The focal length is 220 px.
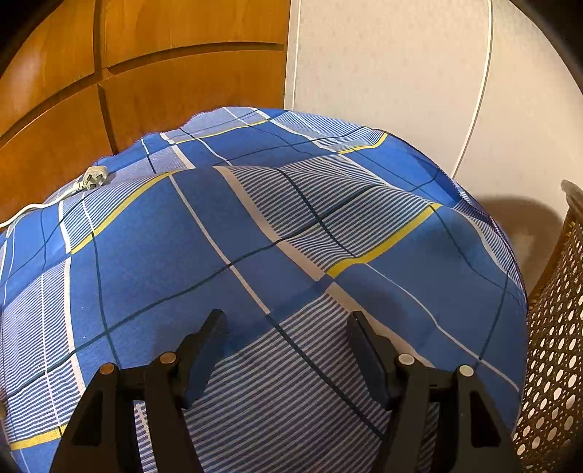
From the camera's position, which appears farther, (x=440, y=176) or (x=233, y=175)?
(x=440, y=176)

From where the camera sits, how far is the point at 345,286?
13.6 centimetres

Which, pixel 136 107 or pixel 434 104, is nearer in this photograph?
pixel 434 104

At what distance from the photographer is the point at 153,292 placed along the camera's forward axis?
0.13m

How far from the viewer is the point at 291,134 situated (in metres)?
0.31

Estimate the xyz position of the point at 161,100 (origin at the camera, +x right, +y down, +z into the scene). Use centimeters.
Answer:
(-22.7, -27.9, 28.7)

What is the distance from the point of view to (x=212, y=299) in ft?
0.42

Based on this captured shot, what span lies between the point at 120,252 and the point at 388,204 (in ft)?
0.73

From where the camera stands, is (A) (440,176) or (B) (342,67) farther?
(B) (342,67)

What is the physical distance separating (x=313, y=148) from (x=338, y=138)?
0.233 ft

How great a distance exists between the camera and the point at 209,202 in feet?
0.55

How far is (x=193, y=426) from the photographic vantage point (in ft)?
0.25

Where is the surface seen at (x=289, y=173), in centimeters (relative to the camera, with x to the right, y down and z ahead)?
(0.2, -6.7, 17.6)

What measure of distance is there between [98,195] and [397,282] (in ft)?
0.89

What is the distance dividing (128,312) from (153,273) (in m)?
0.03

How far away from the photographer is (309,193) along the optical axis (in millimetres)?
172

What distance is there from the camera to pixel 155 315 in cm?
11.6
